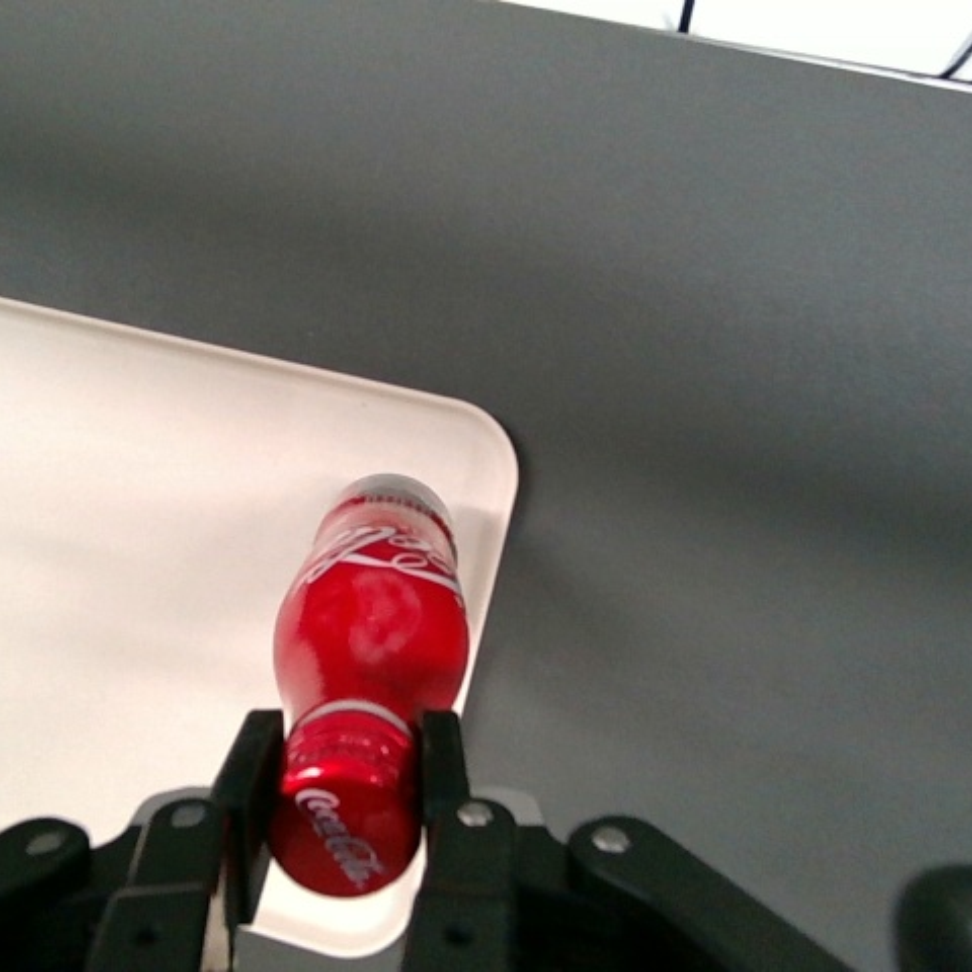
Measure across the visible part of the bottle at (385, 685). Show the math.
True span: about 4.2 cm
Edge pixels: (277, 683), (457, 687)
Apparent span = sqrt((457 - 277)^2 + (687 - 683)^2) = 180 px
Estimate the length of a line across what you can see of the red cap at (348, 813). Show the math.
True span: about 3.2 cm
Edge pixels: (334, 893), (368, 706)
Apparent span = sqrt((368 - 334)^2 + (893 - 706)^2) = 190 px
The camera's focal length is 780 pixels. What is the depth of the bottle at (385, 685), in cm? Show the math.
Depth = focal length * true span / apparent span = 780 * 4.2 / 180 = 18.2 cm
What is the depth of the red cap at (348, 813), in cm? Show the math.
Depth = focal length * true span / apparent span = 780 * 3.2 / 190 = 13.1 cm
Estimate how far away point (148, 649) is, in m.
0.387
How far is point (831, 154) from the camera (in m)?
0.350
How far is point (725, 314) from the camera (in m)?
0.356
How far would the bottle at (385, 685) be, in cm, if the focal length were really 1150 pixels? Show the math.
Depth = focal length * true span / apparent span = 1150 * 4.2 / 180 = 26.8 cm
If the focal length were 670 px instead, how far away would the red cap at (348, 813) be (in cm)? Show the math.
Depth = focal length * true span / apparent span = 670 * 3.2 / 190 = 11.3 cm
